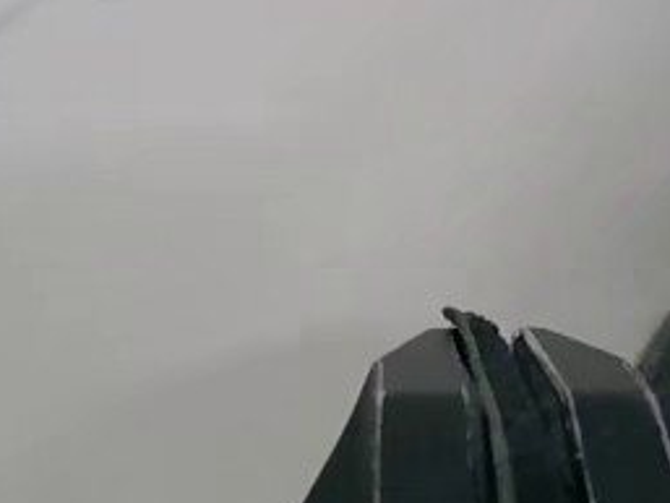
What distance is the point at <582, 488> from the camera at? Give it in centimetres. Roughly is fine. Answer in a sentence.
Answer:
From the lens, the point at <582, 488> is about 6 cm away.
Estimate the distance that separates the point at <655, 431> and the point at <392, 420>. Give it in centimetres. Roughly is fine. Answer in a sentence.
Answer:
The Euclidean distance from the point at <655, 431> to the point at <392, 420> measures 2 cm.
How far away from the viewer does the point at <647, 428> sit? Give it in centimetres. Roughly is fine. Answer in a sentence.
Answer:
Seen from the camera, the point at <647, 428> lies at a depth of 7 cm.
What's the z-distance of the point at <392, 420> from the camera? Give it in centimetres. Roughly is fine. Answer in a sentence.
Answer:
The range from the camera to the point at <392, 420> is 7 cm.
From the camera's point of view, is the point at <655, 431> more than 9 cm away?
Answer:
No
